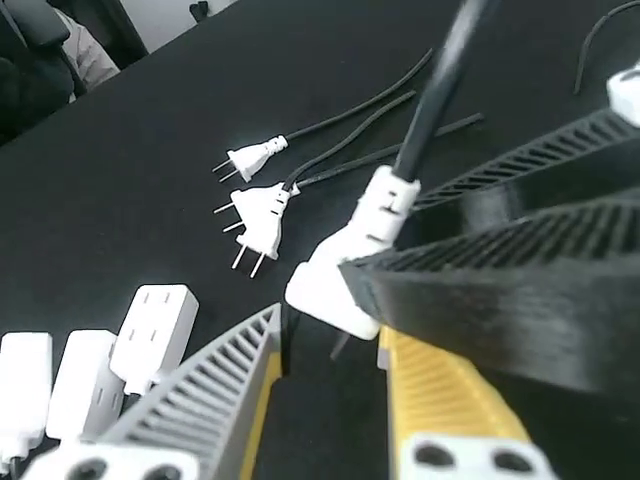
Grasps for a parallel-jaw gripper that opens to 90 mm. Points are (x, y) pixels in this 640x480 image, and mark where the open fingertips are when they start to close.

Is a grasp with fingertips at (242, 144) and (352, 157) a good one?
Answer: No

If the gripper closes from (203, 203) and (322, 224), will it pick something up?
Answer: Yes

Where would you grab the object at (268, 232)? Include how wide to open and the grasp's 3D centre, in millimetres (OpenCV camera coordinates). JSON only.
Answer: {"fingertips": [[273, 167], [275, 281]], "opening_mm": 90, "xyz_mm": [-21, -9, 277]}

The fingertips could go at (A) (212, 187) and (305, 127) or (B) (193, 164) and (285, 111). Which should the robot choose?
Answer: A

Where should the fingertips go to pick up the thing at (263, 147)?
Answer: [[240, 144], [282, 172]]

